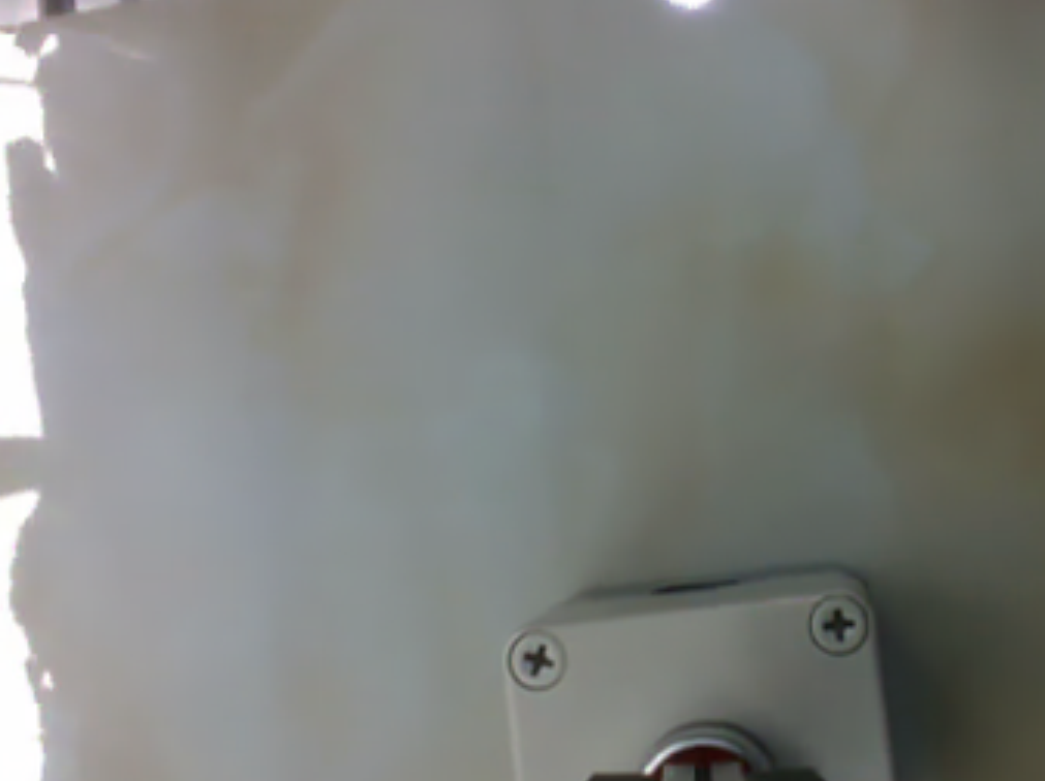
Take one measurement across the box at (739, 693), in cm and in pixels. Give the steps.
Physical size: about 7.2 cm
Opposite edges: (505, 715), (882, 680)
Apparent size = sqrt((882 - 505)^2 + (715 - 680)^2) = 379 px
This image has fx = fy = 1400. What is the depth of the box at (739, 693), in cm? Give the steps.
Depth = focal length * physical size / apparent size = 1400 * 7.2 / 379 = 26.6 cm
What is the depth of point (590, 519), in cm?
35.5
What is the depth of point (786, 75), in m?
0.360
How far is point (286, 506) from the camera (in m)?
0.358
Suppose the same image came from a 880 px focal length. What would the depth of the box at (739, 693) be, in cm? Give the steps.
Depth = focal length * physical size / apparent size = 880 * 7.2 / 379 = 16.7 cm
